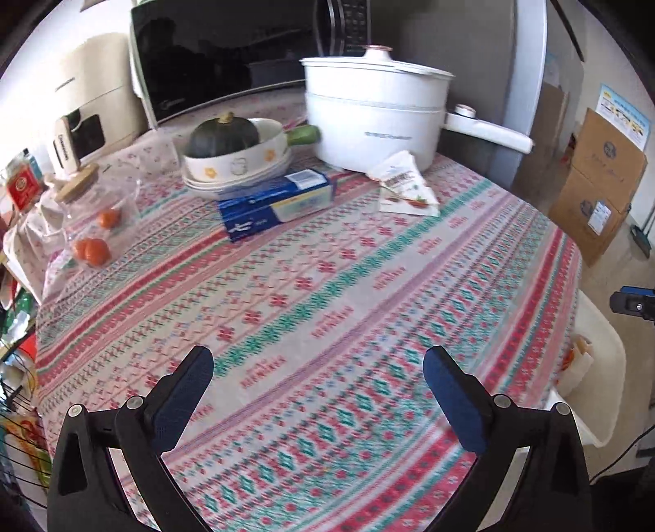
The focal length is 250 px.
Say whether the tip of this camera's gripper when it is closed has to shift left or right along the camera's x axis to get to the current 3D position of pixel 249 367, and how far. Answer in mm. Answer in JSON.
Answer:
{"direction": "left", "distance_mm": 56}

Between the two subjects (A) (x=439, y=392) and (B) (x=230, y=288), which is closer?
(A) (x=439, y=392)

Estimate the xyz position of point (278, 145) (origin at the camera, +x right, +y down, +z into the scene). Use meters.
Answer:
(-0.055, -0.175, 0.301)

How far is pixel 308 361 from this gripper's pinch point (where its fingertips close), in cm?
6.5

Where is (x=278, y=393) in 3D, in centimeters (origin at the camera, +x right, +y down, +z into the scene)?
(-3.2, 8.7, 17.1)

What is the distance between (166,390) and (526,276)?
337mm

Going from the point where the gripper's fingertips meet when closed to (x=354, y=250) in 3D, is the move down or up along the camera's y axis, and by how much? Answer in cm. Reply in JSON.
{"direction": "up", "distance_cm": 6.1}

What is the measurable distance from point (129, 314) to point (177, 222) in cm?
14.9

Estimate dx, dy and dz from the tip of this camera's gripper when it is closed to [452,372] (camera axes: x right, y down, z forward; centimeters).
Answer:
(5.0, 0.1, -5.1)

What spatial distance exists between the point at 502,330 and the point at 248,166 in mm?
335

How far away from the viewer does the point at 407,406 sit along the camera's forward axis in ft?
0.520

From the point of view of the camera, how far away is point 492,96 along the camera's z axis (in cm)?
33.7

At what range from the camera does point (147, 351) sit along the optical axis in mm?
190

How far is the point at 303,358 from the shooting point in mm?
189

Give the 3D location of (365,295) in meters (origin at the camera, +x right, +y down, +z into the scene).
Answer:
(0.040, 0.017, 0.222)

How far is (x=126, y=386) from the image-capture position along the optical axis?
0.165m

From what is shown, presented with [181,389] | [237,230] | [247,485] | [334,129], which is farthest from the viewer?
[334,129]

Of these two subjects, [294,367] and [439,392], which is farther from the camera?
[294,367]

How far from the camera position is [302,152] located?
41.0 cm

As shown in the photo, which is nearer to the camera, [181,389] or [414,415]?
[181,389]

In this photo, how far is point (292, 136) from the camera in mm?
321

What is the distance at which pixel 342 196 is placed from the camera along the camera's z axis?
321mm

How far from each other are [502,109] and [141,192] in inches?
29.28

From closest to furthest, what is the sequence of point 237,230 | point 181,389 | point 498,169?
point 181,389
point 237,230
point 498,169

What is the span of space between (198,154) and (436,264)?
31.1 centimetres

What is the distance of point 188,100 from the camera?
0.298 metres

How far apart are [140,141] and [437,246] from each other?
0.515m
